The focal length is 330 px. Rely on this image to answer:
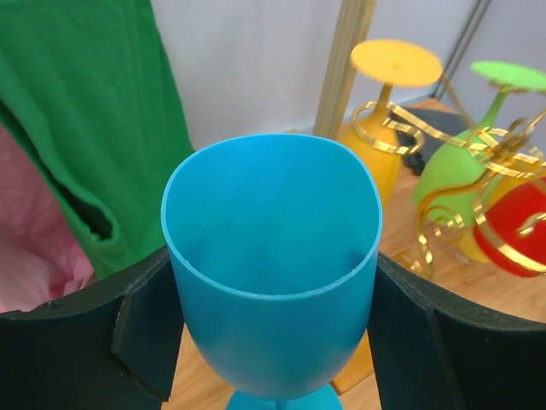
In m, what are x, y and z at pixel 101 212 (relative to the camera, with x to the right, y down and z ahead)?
(-0.149, 0.004, 0.279)

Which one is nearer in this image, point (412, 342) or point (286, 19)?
point (412, 342)

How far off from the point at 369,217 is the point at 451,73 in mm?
998

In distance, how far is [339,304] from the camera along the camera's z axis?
0.088 meters

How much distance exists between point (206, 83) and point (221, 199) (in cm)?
51.1

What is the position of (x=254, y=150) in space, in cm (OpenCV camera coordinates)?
(-1.0, -2.5, 14.4)

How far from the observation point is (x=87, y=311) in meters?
0.069

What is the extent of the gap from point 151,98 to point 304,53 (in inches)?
14.32

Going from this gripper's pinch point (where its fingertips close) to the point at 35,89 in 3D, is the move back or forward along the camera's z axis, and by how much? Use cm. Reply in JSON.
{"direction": "forward", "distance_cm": 7.1}

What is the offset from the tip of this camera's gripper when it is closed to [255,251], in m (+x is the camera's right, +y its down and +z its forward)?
(-0.011, 0.003, 0.017)

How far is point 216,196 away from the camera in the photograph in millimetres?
143

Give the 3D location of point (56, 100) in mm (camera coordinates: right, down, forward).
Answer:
(-162, -79, 240)

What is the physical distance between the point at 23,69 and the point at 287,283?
0.211 m

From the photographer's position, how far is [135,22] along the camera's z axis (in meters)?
0.353

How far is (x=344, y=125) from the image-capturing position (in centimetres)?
81.5

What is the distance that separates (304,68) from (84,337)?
2.302 ft

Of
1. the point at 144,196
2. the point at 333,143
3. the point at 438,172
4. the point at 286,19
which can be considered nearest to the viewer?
the point at 333,143

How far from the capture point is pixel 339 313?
0.297ft

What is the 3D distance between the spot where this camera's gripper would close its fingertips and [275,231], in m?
0.015

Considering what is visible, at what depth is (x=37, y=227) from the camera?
0.389 meters

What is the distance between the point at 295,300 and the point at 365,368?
1.350ft

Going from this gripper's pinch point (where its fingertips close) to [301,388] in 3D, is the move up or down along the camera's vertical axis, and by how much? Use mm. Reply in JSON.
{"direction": "down", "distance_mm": 43}

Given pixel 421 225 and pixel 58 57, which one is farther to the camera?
pixel 421 225

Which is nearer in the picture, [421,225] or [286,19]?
[421,225]

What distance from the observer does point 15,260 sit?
35.9 cm

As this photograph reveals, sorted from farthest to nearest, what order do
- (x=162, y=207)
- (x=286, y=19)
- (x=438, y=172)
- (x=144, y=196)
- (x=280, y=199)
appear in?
1. (x=286, y=19)
2. (x=144, y=196)
3. (x=438, y=172)
4. (x=280, y=199)
5. (x=162, y=207)

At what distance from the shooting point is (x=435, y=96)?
98.0cm
